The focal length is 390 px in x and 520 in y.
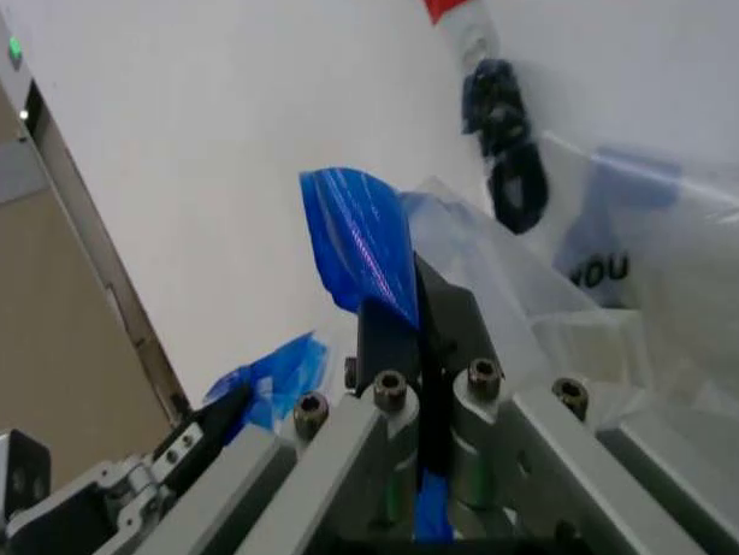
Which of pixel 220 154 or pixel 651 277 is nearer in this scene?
pixel 651 277

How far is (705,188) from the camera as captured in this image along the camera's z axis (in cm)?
28.4

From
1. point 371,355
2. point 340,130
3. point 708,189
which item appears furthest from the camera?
point 340,130

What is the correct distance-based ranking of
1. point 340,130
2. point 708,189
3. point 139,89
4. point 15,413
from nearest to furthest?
point 708,189
point 340,130
point 139,89
point 15,413

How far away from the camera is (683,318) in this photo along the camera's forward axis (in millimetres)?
327

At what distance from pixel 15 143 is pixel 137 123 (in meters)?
1.62

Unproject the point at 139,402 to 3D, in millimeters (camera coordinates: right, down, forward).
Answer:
(-1186, 482, 1977)

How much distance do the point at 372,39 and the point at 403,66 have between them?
0.04 metres

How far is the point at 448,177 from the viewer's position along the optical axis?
16.47 inches

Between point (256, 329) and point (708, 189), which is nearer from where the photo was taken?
point (708, 189)

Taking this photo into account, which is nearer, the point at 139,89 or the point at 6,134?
the point at 139,89

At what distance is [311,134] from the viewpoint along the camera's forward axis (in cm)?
48.7

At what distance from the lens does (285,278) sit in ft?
1.92

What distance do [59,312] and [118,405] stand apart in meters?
0.42

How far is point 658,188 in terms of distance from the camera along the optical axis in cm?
29.9

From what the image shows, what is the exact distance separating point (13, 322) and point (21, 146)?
604 millimetres

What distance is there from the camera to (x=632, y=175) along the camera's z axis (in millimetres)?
309

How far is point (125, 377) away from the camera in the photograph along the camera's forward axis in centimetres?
194.6

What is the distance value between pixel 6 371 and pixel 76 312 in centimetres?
31.8

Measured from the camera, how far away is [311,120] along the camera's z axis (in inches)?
18.95

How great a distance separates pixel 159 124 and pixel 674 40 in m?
0.66

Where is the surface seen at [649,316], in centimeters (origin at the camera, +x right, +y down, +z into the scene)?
(24.8, 2.6, 34.3)

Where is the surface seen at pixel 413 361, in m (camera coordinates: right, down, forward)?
(0.011, 0.016, 0.102)
